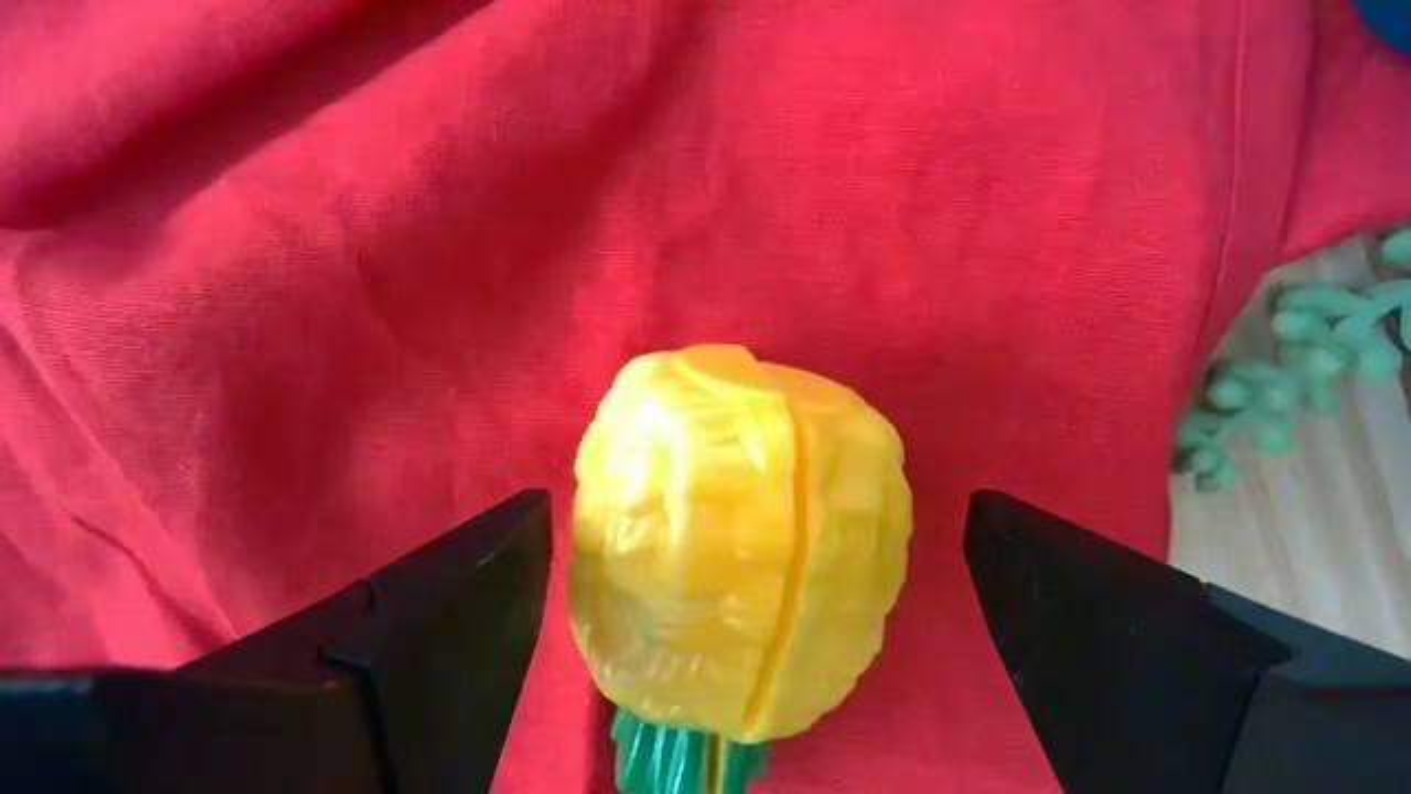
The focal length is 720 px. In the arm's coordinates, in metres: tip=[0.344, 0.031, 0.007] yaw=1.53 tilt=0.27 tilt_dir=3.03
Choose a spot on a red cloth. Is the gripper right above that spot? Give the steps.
Red cloth: at (369, 210)
Going straight down, the gripper lands at: (776, 527)
Gap right in the picture ~ -0.062 m
Gap up in the picture ~ 0.049 m
Picture right, in the arm's axes = (cos(yaw), sin(yaw)) = (cos(1.53), sin(1.53)) = (0.041, 0.999)
Picture up, in the arm's axes = (-sin(yaw), cos(yaw)) = (-0.999, 0.041)
Move = gap right * picture right + gap up * picture up = -0.062 * (0.041, 0.999) + 0.049 * (-0.999, 0.041) = (-0.051, -0.060) m
Target = tip + move = (0.344, 0.031) + (-0.051, -0.060) = (0.293, -0.029) m
Distance to move = sqrt((-0.051)**2 + (-0.060)**2) = 0.079 m
Lined up (within 0.02 m)? 0.079 >= 0.02, so no
